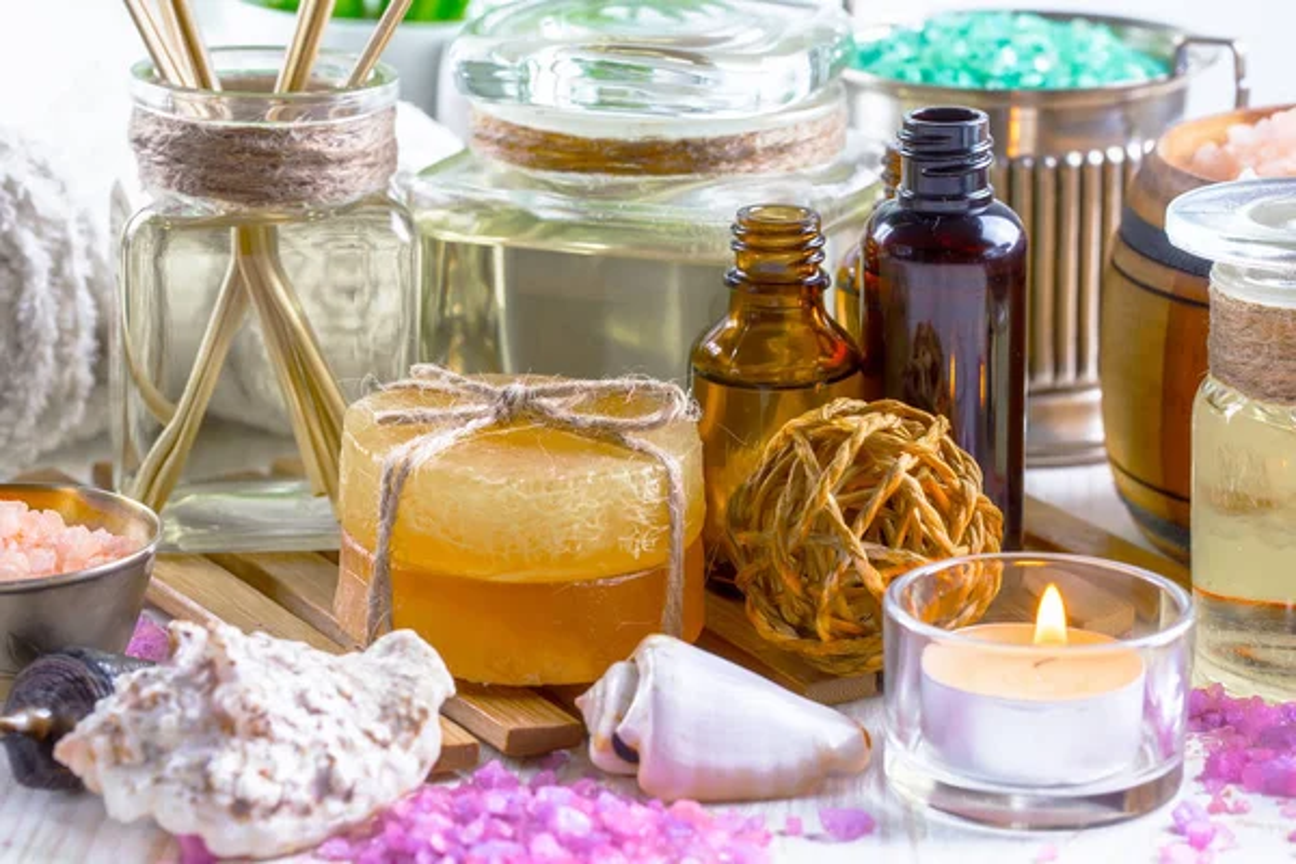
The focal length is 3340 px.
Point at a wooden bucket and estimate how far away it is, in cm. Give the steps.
Location: (1156, 338)
Endpoints: (1148, 536), (1178, 126)
Apparent size = √((1178 − 1148)² + (536 − 126)²) = 411 px
Physical size ≈ 9.5 cm
Depth = focal length × physical size ÷ apparent size = 3340 × 9.5 ÷ 411 = 77.2 cm
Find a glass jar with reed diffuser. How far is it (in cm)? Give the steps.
Location: (255, 294)
Endpoints: (225, 549), (281, 52)
Apparent size = √((281 − 225)² + (549 − 52)²) = 500 px
Physical size ≈ 11.8 cm
Depth = focal length × physical size ÷ apparent size = 3340 × 11.8 ÷ 500 = 78.8 cm
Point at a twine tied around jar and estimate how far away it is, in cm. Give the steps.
Location: (666, 150)
Endpoints: (476, 150), (843, 145)
Apparent size = √((843 − 476)² + (150 − 145)²) = 367 px
Physical size ≈ 8.6 cm
Depth = focal length × physical size ÷ apparent size = 3340 × 8.6 ÷ 367 = 78.3 cm
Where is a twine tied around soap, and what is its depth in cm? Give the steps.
Location: (538, 411)
Endpoints: (383, 463), (694, 420)
Apparent size = √((694 − 383)² + (463 − 420)²) = 314 px
Physical size ≈ 6.8 cm
Depth = focal length × physical size ÷ apparent size = 3340 × 6.8 ÷ 314 = 72.3 cm
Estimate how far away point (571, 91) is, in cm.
78.0
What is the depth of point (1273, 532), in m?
0.706
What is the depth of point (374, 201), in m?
0.786
